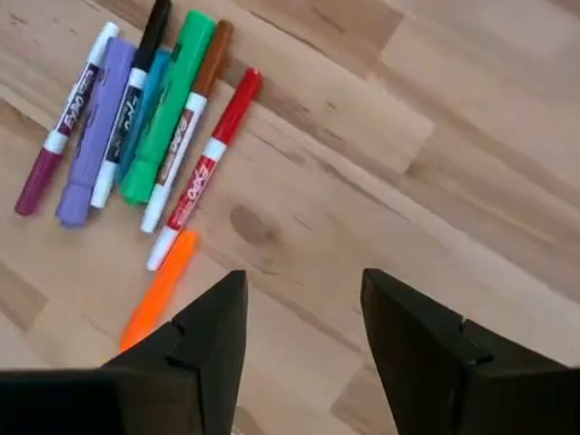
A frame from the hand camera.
the spot at (169, 172) depth value: 0.235 meters.
range to the spot at (276, 131): 0.237 meters.
est. distance the spot at (483, 273) to the spot at (169, 172): 0.193 meters.
the spot at (557, 238) depth: 0.222 meters.
deeper of the spot at (380, 278) and the spot at (351, 325): The spot at (351, 325).
straight-line distance the spot at (270, 271) to the spot at (351, 325): 0.058 meters.
